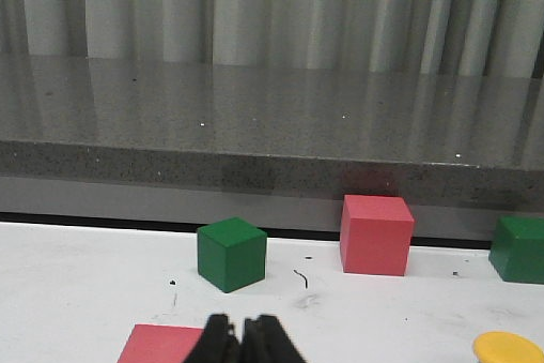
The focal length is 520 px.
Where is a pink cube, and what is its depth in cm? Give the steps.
Location: (377, 224)
Edge pixels: (374, 273), (379, 196)
Size in the image = sqrt((379 - 374)^2 + (273 - 196)^2) = 77 px
Physical size ≈ 7.9 cm
Depth = focal length * physical size / size in the image = 520 * 7.9 / 77 = 53.4 cm
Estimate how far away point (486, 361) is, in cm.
29.5
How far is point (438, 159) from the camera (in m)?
0.554
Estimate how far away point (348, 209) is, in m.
0.512
